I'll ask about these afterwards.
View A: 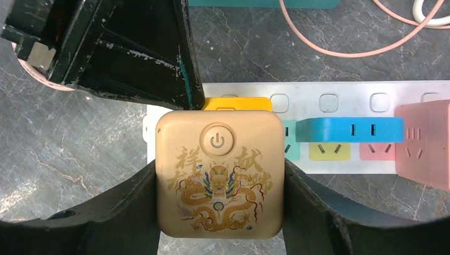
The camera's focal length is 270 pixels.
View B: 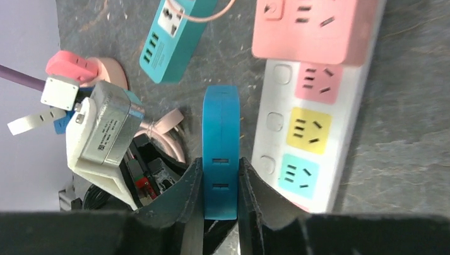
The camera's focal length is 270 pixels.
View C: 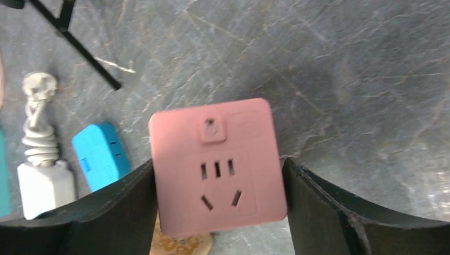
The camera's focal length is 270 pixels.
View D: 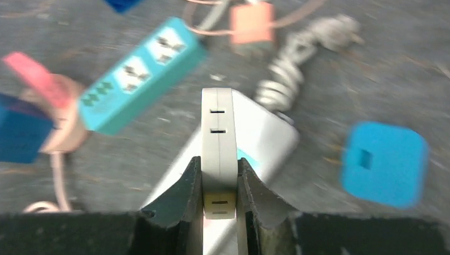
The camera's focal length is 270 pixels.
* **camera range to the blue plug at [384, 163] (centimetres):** 22.2
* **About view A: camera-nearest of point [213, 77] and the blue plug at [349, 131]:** blue plug at [349, 131]
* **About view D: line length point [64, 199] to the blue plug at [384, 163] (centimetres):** 33.5
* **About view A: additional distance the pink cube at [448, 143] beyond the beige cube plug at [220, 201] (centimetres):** 5.4
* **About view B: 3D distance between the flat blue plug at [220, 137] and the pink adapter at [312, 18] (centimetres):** 8.9
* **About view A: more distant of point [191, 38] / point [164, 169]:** point [191, 38]
